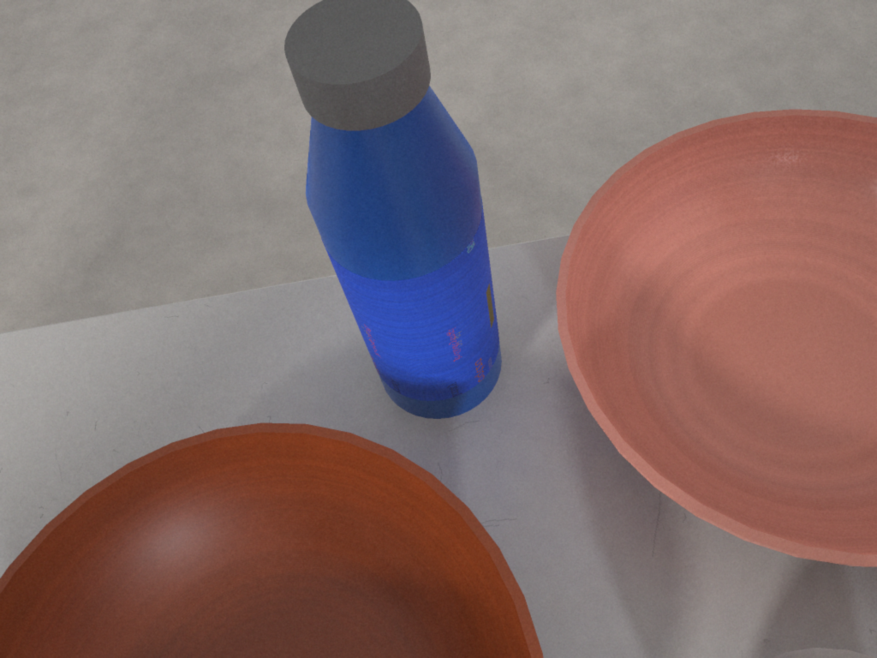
the spot at (18, 186) depth beyond the bottle located at (397, 203) (millimeters) = 1258
straight-line distance the spot at (862, 109) to the bottle located at (397, 203) (millimeters) = 1340
d(the spot at (856, 236), the spot at (672, 267)) (millimeters) = 66
